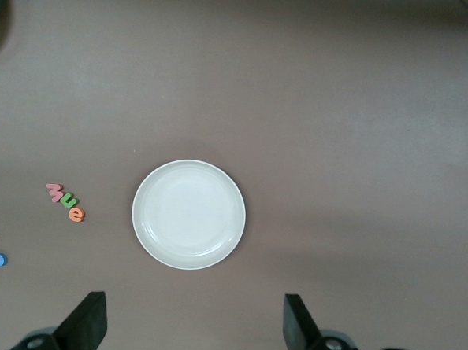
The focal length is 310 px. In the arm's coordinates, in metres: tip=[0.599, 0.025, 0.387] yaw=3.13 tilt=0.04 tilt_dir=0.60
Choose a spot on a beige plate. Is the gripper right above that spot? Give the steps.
Beige plate: pixel (188, 214)
Spot straight below the gripper: (216, 193)
Error right in the image ~ -0.052 m
Error up in the image ~ -0.039 m
Image right, in the arm's axes = (cos(yaw), sin(yaw)) = (cos(3.13), sin(3.13)) = (-1.000, 0.012)
Image up, in the arm's axes = (-sin(yaw), cos(yaw)) = (-0.012, -1.000)
Move = error right * image right + error up * image up = -0.052 * (-1.000, 0.012) + (-0.039) * (-0.012, -1.000) = (0.052, 0.038) m
Target = tip + move = (0.599, 0.025) + (0.052, 0.038) = (0.651, 0.063) m
Length of the move = sqrt(0.052**2 + 0.038**2) = 0.064 m
Lined up (within 0.02 m)? 0.064 >= 0.02, so no
